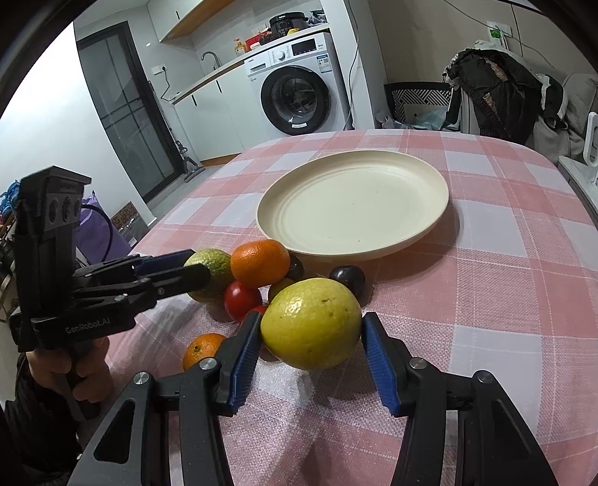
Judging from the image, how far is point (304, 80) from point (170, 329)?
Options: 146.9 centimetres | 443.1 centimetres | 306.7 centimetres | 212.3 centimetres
146.9 centimetres
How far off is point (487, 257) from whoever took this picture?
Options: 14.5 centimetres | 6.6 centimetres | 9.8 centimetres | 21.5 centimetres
14.5 centimetres
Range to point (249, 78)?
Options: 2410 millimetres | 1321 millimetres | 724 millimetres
1321 millimetres
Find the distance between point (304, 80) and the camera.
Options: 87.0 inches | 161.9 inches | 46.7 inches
46.7 inches
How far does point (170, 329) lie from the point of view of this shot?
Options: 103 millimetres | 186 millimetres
186 millimetres
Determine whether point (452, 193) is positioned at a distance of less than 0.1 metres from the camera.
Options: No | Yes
No
